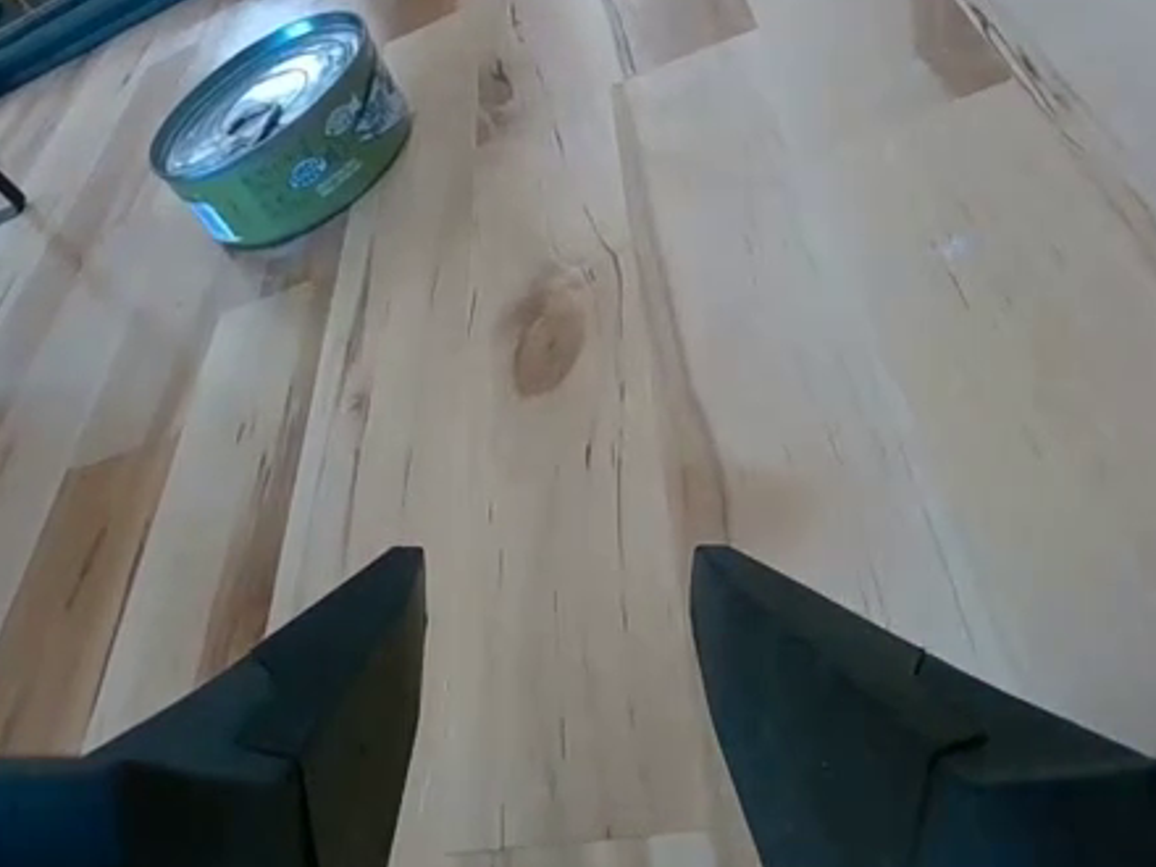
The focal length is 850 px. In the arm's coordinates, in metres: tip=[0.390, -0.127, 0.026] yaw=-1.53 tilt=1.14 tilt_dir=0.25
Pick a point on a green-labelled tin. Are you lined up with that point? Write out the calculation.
Green-labelled tin: pixel (282, 132)
Spot straight below the gripper: (651, 707)
Gap right in the image ≈ -0.079 m
Gap up in the image ≈ 0.180 m
Image right, in the arm's axes = (cos(yaw), sin(yaw)) = (cos(-1.53), sin(-1.53)) = (0.041, -0.999)
Image up, in the arm's axes = (-sin(yaw), cos(yaw)) = (0.999, 0.041)
Move = gap right × image right + gap up × image up = -0.079 × (0.041, -0.999) + 0.180 × (0.999, 0.041) = (0.177, 0.086) m
Goal = tip + move = (0.390, -0.127) + (0.177, 0.086) = (0.567, -0.041) m
Length of the move = √(0.177² + 0.086²) = 0.197 m
Lined up (within 0.02 m)? 0.197 ≥ 0.02, so no
